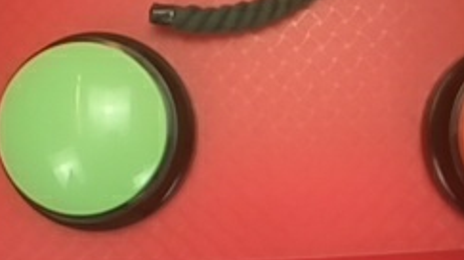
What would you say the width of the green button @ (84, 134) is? ~0.069 m.
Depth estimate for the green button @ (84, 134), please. ~0.249 m.
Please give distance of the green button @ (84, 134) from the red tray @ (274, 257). ~0.099 m.
